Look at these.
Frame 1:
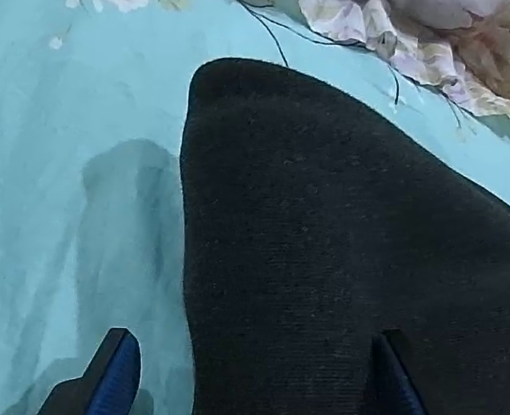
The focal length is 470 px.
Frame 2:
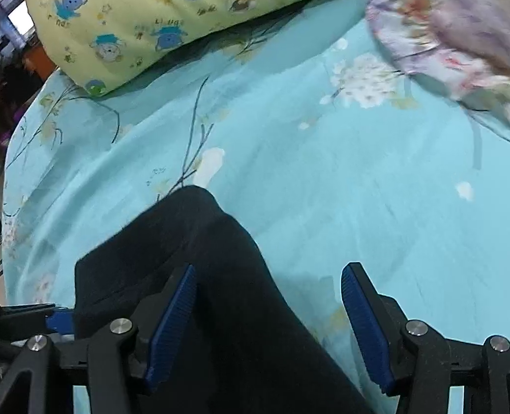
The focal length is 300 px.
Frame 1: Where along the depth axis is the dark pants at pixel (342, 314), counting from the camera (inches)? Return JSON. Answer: {"result_in": 4.2}
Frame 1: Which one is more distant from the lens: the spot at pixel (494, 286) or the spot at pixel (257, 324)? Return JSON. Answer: {"result": "spot at pixel (494, 286)"}
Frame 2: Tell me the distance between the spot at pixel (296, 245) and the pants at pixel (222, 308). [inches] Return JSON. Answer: {"result_in": 2.3}
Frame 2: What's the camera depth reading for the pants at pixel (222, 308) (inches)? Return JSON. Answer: {"result_in": 5.3}
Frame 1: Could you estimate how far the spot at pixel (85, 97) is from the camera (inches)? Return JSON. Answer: {"result_in": 6.7}
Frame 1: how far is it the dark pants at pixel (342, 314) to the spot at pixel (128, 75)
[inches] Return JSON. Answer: {"result_in": 5.3}
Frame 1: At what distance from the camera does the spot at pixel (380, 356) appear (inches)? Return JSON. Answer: {"result_in": 3.9}
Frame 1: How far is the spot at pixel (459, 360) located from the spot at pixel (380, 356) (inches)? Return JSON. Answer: {"result_in": 1.6}
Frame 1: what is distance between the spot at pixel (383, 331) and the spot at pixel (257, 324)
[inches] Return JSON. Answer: {"result_in": 1.2}
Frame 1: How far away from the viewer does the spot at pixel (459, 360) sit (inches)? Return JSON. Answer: {"result_in": 4.9}
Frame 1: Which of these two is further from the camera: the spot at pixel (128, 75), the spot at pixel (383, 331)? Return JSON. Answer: {"result": "spot at pixel (128, 75)"}
